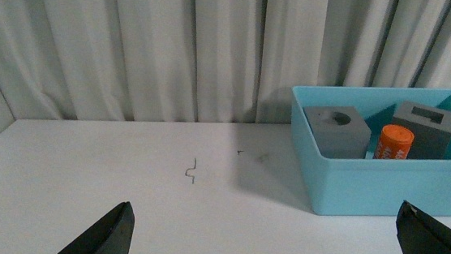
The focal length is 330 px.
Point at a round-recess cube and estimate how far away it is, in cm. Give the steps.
Location: (337, 131)
Edges: (312, 132), (370, 132)
Span in pixels = 370 - 312 = 58 px
Real span ~ 8.8 cm
Distance = focal length * real span / span in pixels = 330 * 8.8 / 58 = 50.1 cm
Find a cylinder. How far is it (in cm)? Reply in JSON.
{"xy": [393, 142], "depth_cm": 47.0}
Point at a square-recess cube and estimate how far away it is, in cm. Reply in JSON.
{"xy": [424, 128], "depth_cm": 51.4}
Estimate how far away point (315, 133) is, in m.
0.496
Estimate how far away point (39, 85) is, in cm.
63.3
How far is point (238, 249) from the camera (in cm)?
40.8
